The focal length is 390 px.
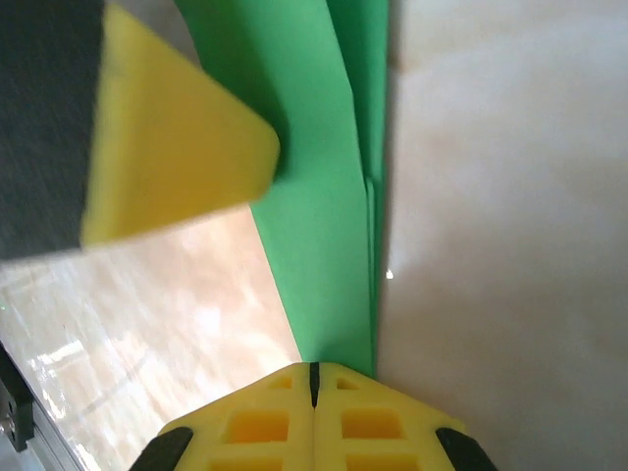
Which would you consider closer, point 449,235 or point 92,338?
point 449,235

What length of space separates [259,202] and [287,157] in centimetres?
1.5

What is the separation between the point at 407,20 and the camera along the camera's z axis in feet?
0.213

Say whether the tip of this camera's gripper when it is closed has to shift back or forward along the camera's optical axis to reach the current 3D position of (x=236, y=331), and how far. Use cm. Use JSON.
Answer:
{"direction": "forward", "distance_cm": 1.9}

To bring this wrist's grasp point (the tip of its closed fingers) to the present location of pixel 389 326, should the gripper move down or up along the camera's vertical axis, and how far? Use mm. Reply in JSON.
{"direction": "up", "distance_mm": 17}

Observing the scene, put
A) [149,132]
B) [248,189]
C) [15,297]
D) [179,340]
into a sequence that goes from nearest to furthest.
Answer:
[149,132] → [248,189] → [179,340] → [15,297]

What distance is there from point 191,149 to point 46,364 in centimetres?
23.9

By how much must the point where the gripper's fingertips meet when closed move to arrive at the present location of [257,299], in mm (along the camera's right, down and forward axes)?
(-16, -19, 10)

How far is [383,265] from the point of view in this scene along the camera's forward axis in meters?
0.079

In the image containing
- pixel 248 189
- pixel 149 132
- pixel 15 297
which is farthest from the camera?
pixel 15 297

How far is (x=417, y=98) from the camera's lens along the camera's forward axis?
6.7 centimetres

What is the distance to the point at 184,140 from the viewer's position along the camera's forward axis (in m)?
0.060

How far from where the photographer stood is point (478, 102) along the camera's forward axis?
6.2 centimetres

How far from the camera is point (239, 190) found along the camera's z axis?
0.075 metres

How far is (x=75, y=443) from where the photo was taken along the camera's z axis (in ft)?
0.768

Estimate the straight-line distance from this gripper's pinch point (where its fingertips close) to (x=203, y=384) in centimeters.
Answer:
5.5

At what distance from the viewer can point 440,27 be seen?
6.2 cm

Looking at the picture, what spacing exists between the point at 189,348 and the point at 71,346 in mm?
110

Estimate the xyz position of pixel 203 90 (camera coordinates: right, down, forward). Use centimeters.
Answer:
(-1.7, -2.3, 6.1)

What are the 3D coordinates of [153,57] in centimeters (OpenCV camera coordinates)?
(-2.2, -2.5, 5.2)

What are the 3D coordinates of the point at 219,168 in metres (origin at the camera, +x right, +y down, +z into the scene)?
(-0.017, -0.013, 0.068)

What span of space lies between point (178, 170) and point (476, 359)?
0.205 feet

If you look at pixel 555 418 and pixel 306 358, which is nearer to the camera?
pixel 555 418

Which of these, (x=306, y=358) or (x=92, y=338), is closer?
(x=306, y=358)

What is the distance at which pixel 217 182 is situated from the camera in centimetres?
6.9

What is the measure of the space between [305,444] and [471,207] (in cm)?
4.7
